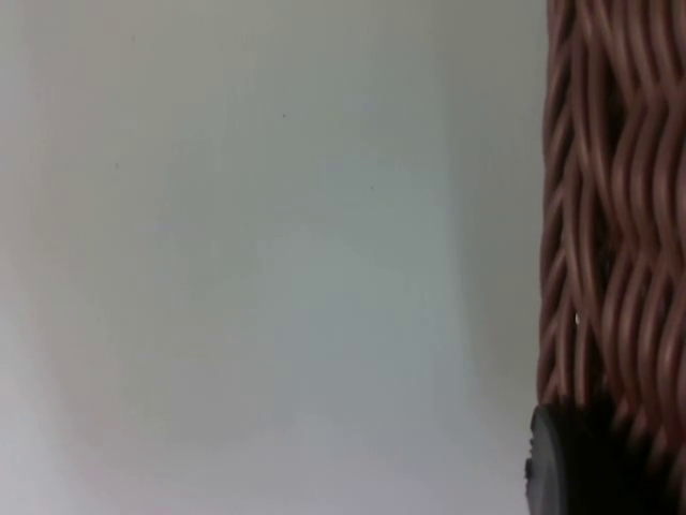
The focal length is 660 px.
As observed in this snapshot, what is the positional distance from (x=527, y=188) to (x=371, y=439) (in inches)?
4.93

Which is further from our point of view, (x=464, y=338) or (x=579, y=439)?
(x=464, y=338)

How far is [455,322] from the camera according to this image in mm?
280

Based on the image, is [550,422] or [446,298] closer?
[550,422]

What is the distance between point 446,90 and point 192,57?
3.91 inches

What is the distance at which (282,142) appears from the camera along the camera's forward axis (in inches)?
9.50

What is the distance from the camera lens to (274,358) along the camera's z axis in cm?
25.2

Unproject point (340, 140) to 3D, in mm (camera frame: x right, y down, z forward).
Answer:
(-3, -49, 249)

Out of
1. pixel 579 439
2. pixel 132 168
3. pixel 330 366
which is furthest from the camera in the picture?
pixel 330 366

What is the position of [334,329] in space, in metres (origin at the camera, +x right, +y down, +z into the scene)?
(-0.005, 0.024, 0.259)

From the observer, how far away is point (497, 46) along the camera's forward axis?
26.7 centimetres

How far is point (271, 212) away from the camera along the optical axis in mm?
243

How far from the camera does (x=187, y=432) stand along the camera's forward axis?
24.3 centimetres

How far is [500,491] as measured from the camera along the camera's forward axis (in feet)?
0.986

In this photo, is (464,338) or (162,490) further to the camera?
(464,338)

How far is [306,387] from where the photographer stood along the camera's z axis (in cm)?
25.8

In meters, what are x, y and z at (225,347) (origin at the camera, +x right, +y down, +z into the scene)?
(-0.045, 0.029, 0.244)

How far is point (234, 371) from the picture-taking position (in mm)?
246

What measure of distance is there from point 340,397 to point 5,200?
0.457ft

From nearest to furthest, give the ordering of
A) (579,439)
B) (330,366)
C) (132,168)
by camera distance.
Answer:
(579,439) < (132,168) < (330,366)

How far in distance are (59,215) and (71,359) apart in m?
0.049

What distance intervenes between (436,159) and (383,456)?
12.5 centimetres

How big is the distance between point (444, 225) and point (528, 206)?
0.041m
